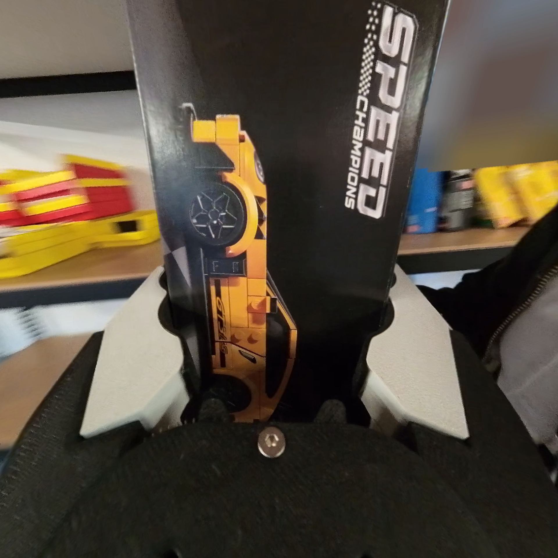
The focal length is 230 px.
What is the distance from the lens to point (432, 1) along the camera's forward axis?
0.061m

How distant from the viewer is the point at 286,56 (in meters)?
0.065

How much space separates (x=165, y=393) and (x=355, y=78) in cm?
10.4

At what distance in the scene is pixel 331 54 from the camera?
6.5 cm

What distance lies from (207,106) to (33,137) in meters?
1.447

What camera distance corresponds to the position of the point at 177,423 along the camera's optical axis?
0.074 metres

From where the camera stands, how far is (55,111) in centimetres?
93.4

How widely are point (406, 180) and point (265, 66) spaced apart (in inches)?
2.12

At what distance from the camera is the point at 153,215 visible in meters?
0.889

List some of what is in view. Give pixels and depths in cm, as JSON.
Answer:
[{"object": "zipped jacket", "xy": [501, 285], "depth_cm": 28.9}, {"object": "blue box", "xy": [424, 202], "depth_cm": 66.1}, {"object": "wooden shelf", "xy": [75, 274], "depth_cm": 58.0}]

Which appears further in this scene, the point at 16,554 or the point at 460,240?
the point at 460,240

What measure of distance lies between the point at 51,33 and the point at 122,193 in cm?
45.7

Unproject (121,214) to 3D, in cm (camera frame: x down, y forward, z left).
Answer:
(-27.4, 100.2, 67.2)

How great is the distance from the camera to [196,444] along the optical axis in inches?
1.96

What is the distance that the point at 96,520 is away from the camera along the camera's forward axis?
4.0cm

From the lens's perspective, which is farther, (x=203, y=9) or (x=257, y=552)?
(x=203, y=9)

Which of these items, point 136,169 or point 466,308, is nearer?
point 466,308

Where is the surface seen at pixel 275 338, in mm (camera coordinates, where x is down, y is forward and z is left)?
(24, 96, 2)
